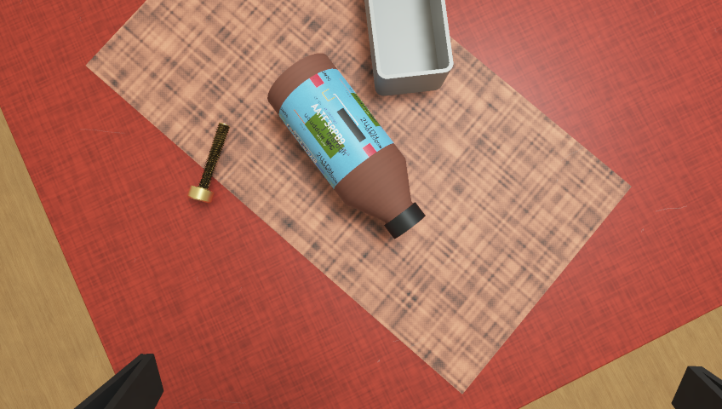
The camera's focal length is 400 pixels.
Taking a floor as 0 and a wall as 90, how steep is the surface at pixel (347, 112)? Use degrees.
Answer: 24
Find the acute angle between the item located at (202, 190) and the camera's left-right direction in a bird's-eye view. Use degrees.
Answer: 73
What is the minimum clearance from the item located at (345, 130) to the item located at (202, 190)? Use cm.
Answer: 4.1
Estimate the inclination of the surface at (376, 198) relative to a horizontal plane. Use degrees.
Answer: 37
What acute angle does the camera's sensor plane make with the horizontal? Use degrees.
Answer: 4
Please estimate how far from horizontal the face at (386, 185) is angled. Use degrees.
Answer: 30
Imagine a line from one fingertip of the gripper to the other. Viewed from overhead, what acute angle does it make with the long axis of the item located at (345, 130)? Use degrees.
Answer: 52
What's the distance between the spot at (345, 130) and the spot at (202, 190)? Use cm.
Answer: 12.7
